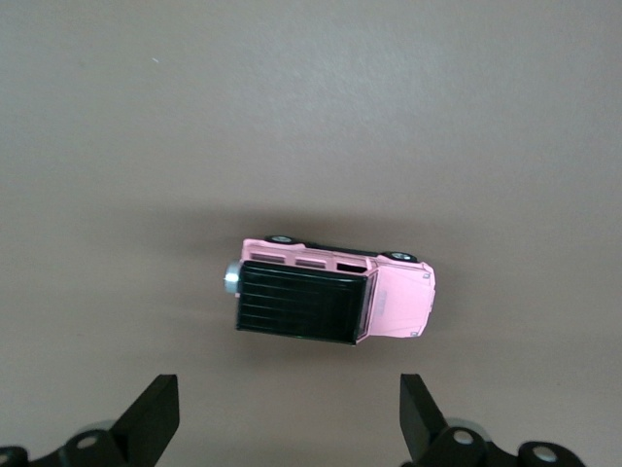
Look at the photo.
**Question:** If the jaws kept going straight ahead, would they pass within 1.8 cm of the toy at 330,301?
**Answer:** No

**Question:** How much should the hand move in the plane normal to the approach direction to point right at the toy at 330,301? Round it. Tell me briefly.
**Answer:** Shift 2 cm right and 2 cm up.

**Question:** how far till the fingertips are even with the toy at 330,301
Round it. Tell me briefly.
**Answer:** Approx. 5 cm.

